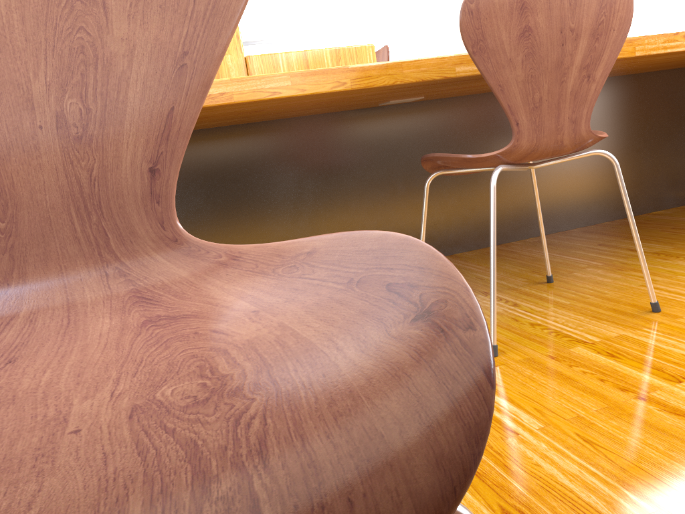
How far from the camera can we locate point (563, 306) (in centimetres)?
142

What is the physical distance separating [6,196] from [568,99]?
1.08 metres

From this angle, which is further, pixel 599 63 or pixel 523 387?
pixel 599 63

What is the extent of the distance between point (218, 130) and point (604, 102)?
148 cm

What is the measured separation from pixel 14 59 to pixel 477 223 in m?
1.94

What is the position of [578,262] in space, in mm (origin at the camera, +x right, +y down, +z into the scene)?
(717, 17, 1803)

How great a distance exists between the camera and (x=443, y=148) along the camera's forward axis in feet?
6.90

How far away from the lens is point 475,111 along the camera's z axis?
212 cm

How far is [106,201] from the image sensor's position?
1.28ft

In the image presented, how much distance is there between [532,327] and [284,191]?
958 mm

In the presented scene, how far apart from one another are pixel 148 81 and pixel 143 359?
0.68ft

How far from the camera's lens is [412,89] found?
145cm

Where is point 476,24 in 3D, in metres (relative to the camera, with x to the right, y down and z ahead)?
(0.24, -0.42, 1.08)

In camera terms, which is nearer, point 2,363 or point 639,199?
point 2,363

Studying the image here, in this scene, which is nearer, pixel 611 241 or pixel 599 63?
pixel 599 63

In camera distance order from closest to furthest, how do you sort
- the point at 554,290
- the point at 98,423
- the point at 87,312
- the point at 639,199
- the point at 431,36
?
1. the point at 98,423
2. the point at 87,312
3. the point at 554,290
4. the point at 639,199
5. the point at 431,36

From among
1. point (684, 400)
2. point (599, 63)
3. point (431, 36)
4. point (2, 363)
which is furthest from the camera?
point (431, 36)

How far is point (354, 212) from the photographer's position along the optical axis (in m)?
2.03

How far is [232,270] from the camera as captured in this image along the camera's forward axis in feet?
1.28

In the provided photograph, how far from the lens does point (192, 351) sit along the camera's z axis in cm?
28

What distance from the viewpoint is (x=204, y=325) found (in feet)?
1.04

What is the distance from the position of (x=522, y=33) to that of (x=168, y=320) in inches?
39.0

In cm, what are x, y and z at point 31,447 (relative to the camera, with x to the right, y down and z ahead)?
(-10, 6, 20)
